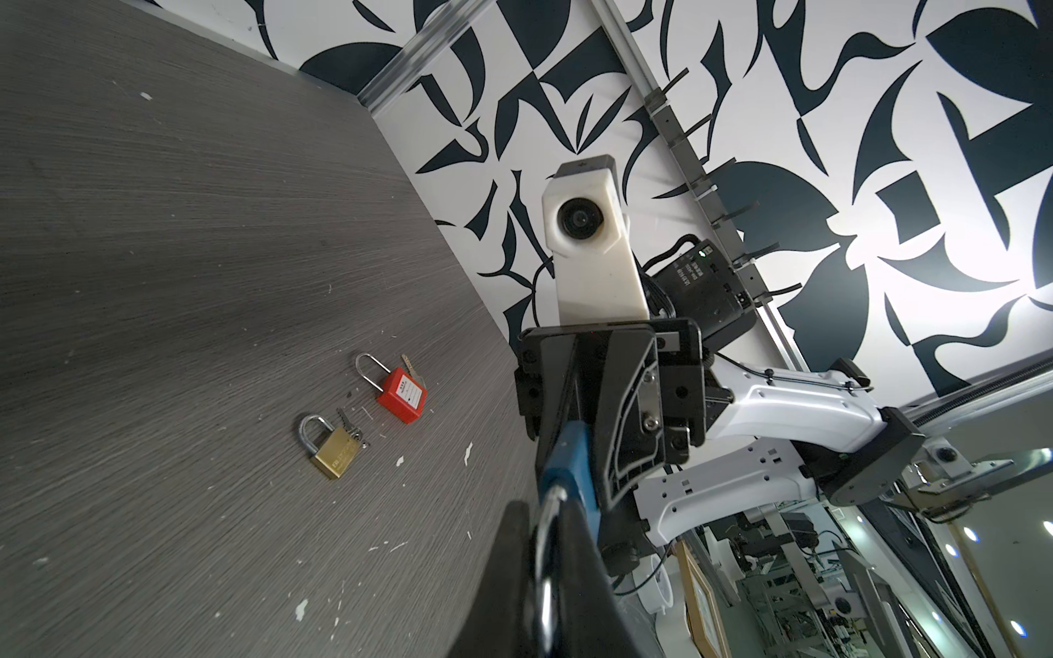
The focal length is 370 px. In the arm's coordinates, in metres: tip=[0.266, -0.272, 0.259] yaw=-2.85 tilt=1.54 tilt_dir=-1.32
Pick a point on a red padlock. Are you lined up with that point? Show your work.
Red padlock: at (403, 393)
Where the gripper would land if lowered straight down: below the image
Offset right in the image ≈ 0.055 m
Offset up in the image ≈ 0.254 m
Image right, in the arm's axes = (cos(yaw), sin(yaw)) = (cos(-2.85), sin(-2.85)) = (-0.958, -0.287)
Image up, in the arm's axes = (-sin(yaw), cos(yaw)) = (0.287, -0.958)
Move = offset right × image right + offset up × image up = 0.055 × (-0.958, -0.287) + 0.254 × (0.287, -0.958) = (0.020, -0.259) m
Goal = tip + move = (0.266, -0.272) + (0.020, -0.259) = (0.286, -0.531) m
Distance to move = √(0.020² + (-0.259)²) = 0.260 m
Lined up (within 0.02 m)? 0.260 ≥ 0.02, so no
